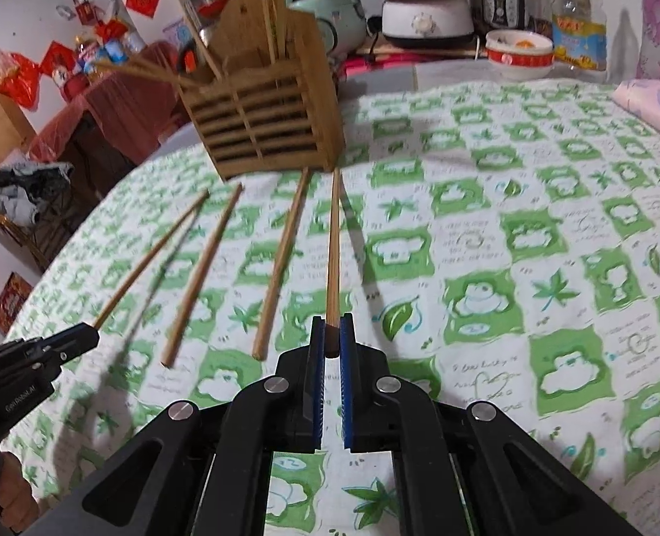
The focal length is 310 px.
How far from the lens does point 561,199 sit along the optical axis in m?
0.17

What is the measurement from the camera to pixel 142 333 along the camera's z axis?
0.668ft

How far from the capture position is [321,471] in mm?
118

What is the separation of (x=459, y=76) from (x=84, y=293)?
603mm

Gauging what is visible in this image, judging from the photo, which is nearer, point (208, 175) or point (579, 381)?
point (579, 381)

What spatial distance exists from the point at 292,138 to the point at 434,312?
0.667 feet

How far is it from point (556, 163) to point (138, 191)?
552 millimetres

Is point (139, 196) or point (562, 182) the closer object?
point (562, 182)

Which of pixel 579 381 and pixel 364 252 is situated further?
pixel 364 252

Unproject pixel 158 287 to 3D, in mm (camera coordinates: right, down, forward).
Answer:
(-148, 19, 235)

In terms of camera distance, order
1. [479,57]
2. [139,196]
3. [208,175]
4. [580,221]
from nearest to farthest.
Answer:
[580,221]
[208,175]
[139,196]
[479,57]

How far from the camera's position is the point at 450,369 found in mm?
134

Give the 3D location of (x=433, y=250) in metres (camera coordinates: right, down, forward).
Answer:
(0.064, -0.010, 0.183)

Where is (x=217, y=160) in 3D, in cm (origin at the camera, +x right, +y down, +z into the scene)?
(-12.9, -12.0, 31.7)

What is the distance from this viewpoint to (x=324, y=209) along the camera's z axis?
24.5 cm

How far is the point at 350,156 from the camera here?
0.29m

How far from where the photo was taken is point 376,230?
210 mm

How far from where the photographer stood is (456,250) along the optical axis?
0.582 feet

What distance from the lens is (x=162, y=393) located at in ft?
0.54

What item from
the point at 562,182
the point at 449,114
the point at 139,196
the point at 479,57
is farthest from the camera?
the point at 479,57

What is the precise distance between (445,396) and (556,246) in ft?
0.39

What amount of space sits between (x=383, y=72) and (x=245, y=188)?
0.40 meters

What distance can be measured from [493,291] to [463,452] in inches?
4.32
